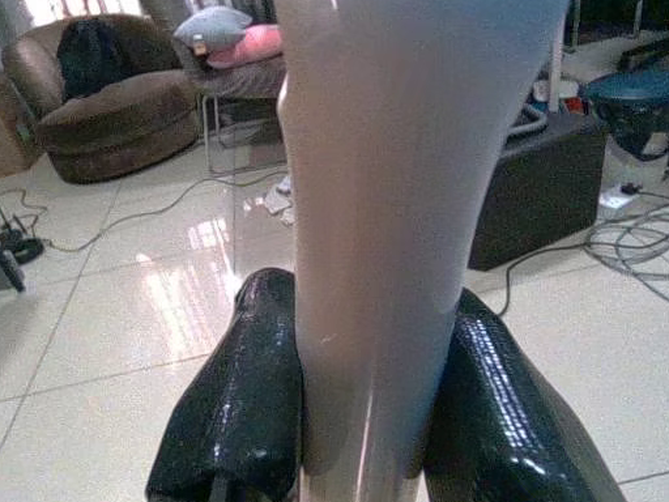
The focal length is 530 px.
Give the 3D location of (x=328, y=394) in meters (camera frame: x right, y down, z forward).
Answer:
(-0.001, 0.018, 0.067)

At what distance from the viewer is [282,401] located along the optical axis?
59 millimetres

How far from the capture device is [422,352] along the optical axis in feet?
0.208

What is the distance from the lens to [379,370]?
6.3 centimetres

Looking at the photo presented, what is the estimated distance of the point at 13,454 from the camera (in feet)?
3.396

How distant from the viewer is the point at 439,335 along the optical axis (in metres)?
0.064

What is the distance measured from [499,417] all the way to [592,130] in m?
1.325

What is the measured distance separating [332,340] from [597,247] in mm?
1371

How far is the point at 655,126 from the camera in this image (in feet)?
4.388

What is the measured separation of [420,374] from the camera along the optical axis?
0.215ft

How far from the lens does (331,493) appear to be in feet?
0.262

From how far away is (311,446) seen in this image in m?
0.075

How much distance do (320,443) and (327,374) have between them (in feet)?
0.045

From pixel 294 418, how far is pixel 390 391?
0.013 m

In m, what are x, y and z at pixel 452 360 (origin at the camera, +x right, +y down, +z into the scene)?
(0.015, 0.014, 0.070)

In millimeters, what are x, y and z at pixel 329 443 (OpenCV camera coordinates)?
(-1, 26, 72)

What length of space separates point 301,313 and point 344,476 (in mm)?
27

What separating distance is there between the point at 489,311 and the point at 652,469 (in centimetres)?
96.0
